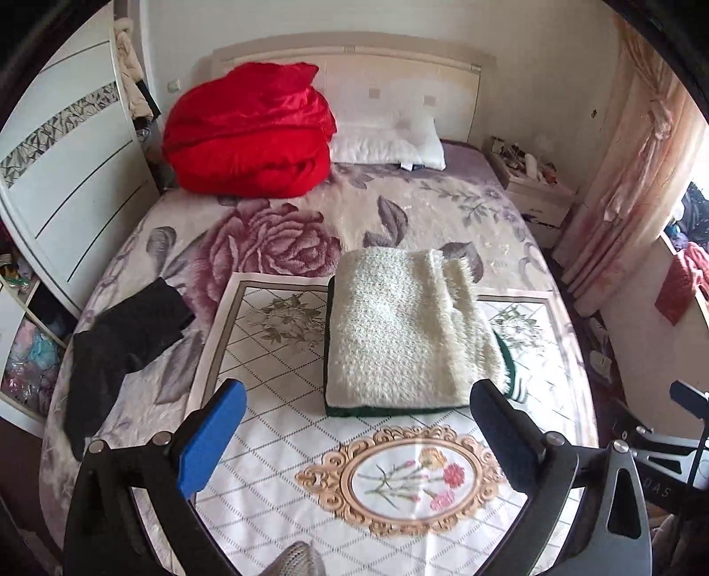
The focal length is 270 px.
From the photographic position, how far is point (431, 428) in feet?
1.334

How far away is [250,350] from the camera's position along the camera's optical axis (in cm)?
47.9

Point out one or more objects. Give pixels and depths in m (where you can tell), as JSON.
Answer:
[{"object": "white floral mat", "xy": [274, 398], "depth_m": 0.429}, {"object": "crumpled black garment", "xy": [120, 340]}, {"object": "folded cream fuzzy sweater", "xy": [403, 327], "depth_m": 0.392}, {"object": "nightstand", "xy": [531, 186], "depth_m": 0.972}, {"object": "folded dark green garment", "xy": [390, 410]}, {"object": "red quilt", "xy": [253, 133], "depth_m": 0.627}]

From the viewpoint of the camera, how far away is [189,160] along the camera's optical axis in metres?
0.628

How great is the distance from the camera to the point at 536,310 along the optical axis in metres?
0.545

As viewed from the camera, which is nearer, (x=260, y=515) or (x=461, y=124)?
(x=260, y=515)

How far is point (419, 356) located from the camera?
1.202ft

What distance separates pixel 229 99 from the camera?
56.9cm

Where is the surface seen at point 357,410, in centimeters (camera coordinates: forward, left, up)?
(40.2, -0.5, -17.4)

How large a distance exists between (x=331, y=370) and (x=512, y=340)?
0.386 meters

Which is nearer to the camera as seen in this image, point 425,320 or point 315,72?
point 425,320

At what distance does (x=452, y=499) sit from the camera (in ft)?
1.076

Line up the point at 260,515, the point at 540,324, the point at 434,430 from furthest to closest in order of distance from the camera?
the point at 540,324 → the point at 434,430 → the point at 260,515

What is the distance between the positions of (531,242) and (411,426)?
0.659 meters

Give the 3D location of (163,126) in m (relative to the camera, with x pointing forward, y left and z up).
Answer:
(1.090, 1.156, 1.043)

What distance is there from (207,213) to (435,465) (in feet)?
2.875

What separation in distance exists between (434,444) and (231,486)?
0.339 m

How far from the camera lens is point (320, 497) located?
1.096 feet
